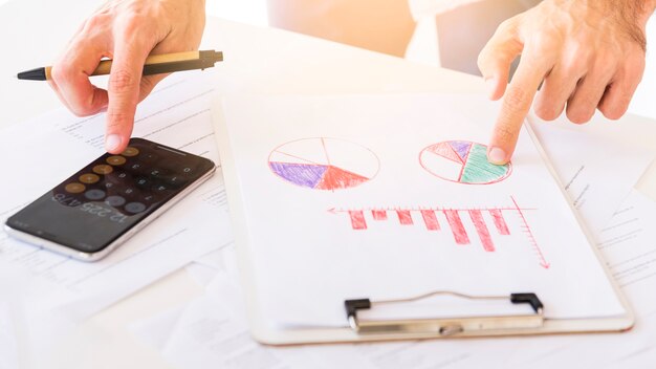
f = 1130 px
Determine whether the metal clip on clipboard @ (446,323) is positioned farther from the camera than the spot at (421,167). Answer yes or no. no
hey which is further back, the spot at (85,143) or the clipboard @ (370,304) spot at (85,143)
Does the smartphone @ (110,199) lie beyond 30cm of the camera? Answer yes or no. yes
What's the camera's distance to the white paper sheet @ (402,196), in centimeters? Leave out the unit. 70.8
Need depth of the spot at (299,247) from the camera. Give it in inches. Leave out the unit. 25.8
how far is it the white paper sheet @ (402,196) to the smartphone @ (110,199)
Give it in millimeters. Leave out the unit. 180
